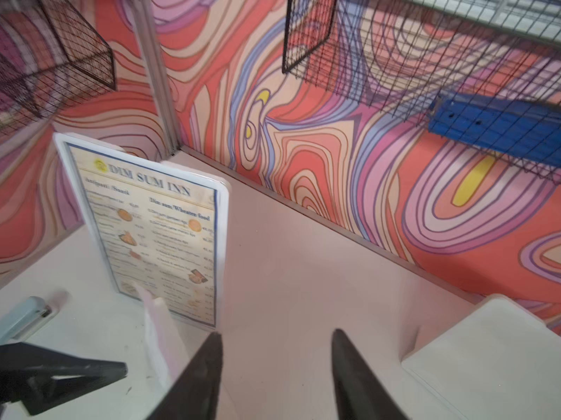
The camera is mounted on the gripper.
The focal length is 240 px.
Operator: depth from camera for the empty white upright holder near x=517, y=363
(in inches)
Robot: 12.9 inches.
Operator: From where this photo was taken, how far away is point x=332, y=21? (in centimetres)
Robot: 39.2 centimetres.
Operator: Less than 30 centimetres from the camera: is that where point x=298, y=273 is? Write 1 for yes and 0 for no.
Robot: 0
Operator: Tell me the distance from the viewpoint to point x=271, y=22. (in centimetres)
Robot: 43.8 centimetres.
